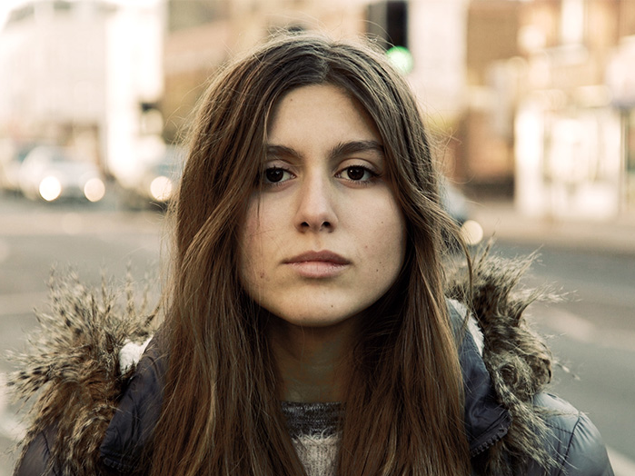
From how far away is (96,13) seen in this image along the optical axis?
210 feet

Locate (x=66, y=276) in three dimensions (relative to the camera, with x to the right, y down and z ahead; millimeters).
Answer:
(-562, 87, 1933)

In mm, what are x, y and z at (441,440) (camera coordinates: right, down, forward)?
(223, 365, 1554)

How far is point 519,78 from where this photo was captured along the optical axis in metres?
27.1

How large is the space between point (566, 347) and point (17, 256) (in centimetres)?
933

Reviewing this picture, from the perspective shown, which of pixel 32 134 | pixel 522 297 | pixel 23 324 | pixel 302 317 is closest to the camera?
pixel 302 317

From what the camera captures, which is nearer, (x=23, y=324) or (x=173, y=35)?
(x=23, y=324)

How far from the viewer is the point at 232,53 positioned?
1.93m

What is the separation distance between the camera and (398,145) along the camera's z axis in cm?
157

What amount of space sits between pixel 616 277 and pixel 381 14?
6.27 metres

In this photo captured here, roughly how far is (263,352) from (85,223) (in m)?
19.7

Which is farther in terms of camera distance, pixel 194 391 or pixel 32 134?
pixel 32 134

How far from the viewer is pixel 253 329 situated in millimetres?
1668

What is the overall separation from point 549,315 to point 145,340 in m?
7.94

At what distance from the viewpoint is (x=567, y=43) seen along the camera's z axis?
82.5ft

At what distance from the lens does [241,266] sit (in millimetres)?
1605

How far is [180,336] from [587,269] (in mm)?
12841

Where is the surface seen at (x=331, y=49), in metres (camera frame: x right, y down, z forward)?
(0.03, -0.35, 1.60)

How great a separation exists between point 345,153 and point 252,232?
0.22 m

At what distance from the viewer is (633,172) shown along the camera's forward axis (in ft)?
74.6

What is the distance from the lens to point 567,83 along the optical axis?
2515 cm

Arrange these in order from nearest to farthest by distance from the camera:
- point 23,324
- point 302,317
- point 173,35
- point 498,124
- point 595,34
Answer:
point 302,317
point 23,324
point 498,124
point 595,34
point 173,35

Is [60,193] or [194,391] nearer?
[194,391]
